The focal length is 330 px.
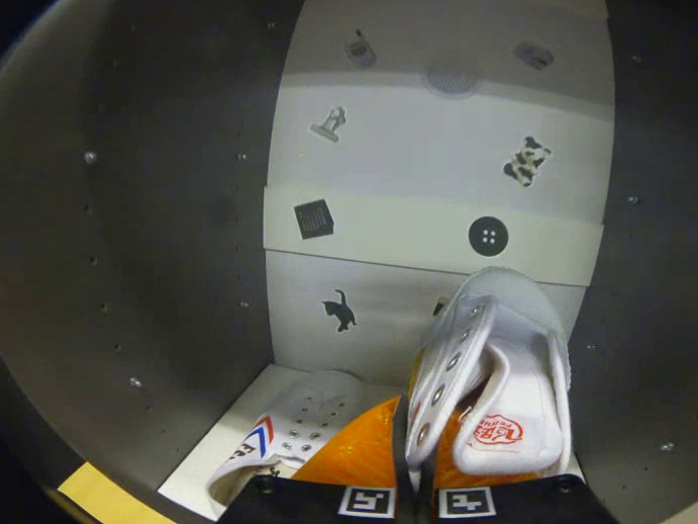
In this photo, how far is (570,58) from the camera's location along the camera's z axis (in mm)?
225

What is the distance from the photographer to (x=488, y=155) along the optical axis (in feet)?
0.926

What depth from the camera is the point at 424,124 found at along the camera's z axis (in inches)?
11.51

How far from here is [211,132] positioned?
0.787ft

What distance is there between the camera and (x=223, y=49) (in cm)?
20.8

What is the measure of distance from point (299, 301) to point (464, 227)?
0.204 metres

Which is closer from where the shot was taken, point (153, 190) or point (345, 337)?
point (153, 190)

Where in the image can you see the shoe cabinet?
(99, 222)

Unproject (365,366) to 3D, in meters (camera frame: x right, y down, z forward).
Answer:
(0.015, 0.142, 0.376)

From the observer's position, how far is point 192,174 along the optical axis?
0.233 m

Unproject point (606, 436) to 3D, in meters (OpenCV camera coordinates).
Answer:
(0.200, 0.169, 0.173)

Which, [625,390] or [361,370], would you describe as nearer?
[625,390]

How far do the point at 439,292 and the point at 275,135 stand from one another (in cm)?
26.3

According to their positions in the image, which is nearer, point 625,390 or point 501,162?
point 625,390

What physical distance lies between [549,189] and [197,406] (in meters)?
0.406

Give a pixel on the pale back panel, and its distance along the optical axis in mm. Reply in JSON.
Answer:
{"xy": [437, 151], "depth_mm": 295}

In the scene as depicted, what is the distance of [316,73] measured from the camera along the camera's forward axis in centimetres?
30.5

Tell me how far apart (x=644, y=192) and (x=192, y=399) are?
0.433 meters

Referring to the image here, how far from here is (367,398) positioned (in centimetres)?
33.8
